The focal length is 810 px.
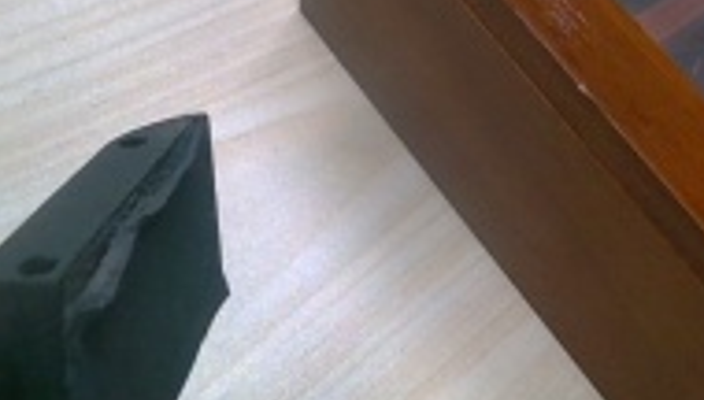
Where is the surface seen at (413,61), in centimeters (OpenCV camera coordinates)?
(1.4, -3.2, 18.1)

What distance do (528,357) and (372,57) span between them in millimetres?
78

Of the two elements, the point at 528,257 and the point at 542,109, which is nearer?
the point at 542,109

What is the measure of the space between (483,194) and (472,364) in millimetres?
37

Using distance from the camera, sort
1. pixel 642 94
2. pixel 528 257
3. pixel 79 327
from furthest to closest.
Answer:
1. pixel 528 257
2. pixel 642 94
3. pixel 79 327

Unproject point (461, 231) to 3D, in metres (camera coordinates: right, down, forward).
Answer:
(0.026, 0.007, 0.192)

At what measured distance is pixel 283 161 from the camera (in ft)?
0.621

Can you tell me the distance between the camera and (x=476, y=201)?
0.186 m

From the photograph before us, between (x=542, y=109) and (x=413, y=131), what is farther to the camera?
(x=413, y=131)

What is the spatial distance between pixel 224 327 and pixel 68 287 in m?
0.107

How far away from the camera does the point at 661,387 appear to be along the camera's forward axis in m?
0.165

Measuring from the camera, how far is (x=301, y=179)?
0.189 m

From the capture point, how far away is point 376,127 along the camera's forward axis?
0.199m

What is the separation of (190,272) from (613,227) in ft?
0.320

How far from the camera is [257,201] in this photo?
7.24 inches

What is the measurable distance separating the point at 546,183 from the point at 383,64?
0.050 m

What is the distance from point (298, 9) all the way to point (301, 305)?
0.079 meters

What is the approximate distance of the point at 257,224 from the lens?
182mm

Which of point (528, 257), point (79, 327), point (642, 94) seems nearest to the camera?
point (79, 327)

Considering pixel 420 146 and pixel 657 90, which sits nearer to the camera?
pixel 657 90

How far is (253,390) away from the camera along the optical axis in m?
0.167

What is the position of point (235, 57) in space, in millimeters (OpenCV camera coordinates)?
(-28, -35, 198)

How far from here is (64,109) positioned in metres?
0.182
